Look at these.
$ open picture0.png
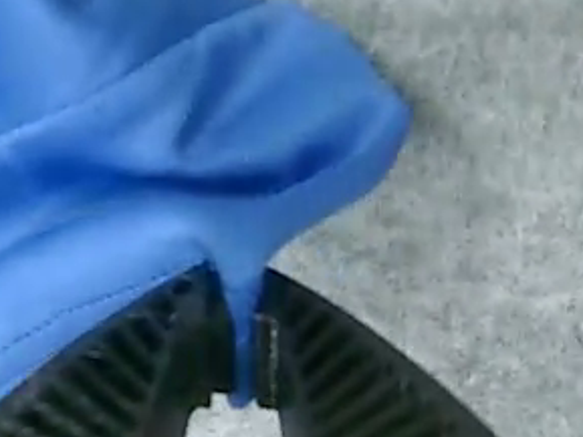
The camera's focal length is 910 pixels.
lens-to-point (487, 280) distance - 17.4 cm
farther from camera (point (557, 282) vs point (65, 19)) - point (557, 282)
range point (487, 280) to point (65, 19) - 9.0 cm
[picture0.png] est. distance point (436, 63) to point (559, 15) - 2.2 cm
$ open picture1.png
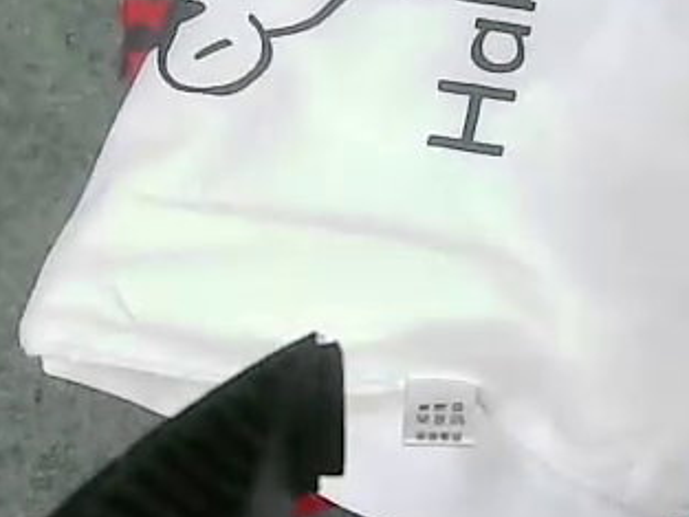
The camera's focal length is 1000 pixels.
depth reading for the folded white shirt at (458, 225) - 21.4 cm
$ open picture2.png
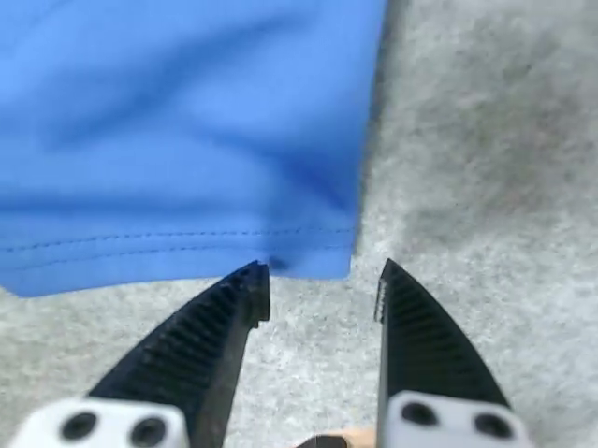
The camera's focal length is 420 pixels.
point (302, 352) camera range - 15.9 cm
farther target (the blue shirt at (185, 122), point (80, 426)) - the blue shirt at (185, 122)
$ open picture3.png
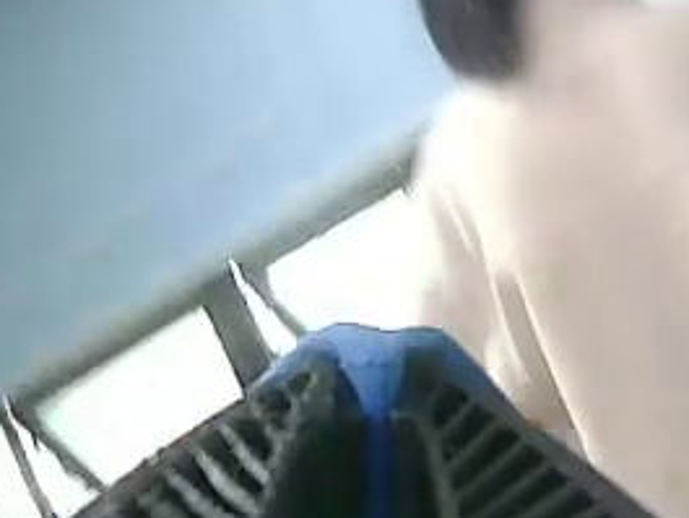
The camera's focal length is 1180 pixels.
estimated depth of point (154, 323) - 257.5 cm
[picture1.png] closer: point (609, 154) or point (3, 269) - point (609, 154)
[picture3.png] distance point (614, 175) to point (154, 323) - 175.9 cm
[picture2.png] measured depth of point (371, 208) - 11.9 cm
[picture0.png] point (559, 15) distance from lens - 15.7 cm
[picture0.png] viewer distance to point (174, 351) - 11.5 cm
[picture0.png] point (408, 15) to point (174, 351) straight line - 7.8 cm
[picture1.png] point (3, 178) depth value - 29.8 cm
